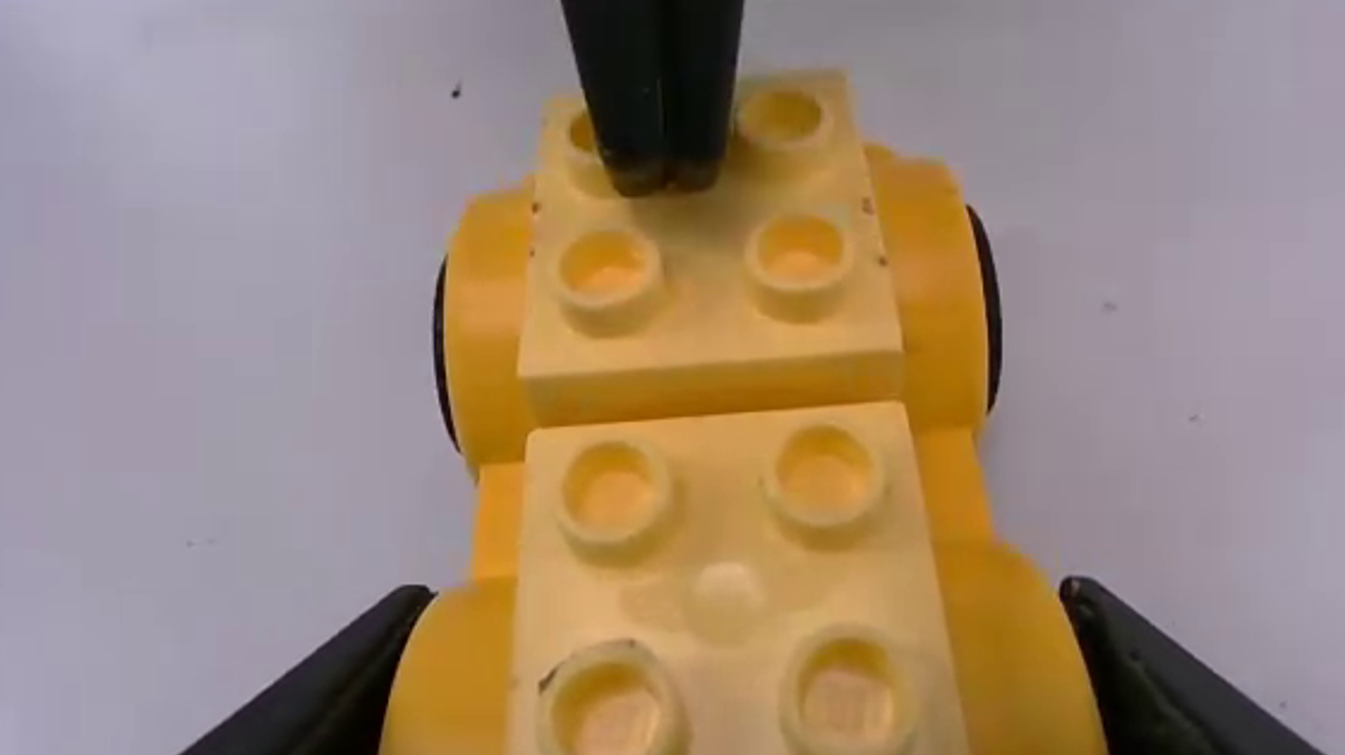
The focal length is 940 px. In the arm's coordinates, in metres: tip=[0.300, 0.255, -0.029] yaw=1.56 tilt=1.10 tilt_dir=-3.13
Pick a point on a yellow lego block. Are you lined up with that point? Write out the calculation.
Yellow lego block: pixel (737, 686)
Spot straight below the gripper: (743, 636)
Offset right in the image ≈ 0.001 m
Offset up in the image ≈ -0.012 m
Image right, in the arm's axes = (cos(yaw), sin(yaw)) = (cos(1.56), sin(1.56)) = (0.011, 1.000)
Image up, in the arm's axes = (-sin(yaw), cos(yaw)) = (-1.000, 0.011)
Move = offset right × image right + offset up × image up = 0.001 × (0.011, 1.000) + (-0.012) × (-1.000, 0.011) = (0.012, 0.001) m
Target = tip + move = (0.300, 0.255) + (0.012, 0.001) = (0.312, 0.256) m
Length of the move = √(0.012² + 0.001²) = 0.012 m
Lined up (within 0.02 m)? 0.012 < 0.02, so yes
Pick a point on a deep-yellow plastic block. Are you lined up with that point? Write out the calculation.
Deep-yellow plastic block: pixel (742, 293)
Spot straight below the gripper: (743, 636)
Offset right in the image ≈ 0.002 m
Offset up in the image ≈ 0.018 m
Image right, in the arm's axes = (cos(yaw), sin(yaw)) = (cos(1.56), sin(1.56)) = (0.011, 1.000)
Image up, in the arm's axes = (-sin(yaw), cos(yaw)) = (-1.000, 0.011)
Move = offset right × image right + offset up × image up = 0.002 × (0.011, 1.000) + 0.018 × (-1.000, 0.011) = (-0.018, 0.002) m
Target = tip + move = (0.300, 0.255) + (-0.018, 0.002) = (0.282, 0.257) m
Length of the move = √((-0.018)² + 0.002²) = 0.018 m
Lined up (within 0.02 m)? 0.018 < 0.02, so yes
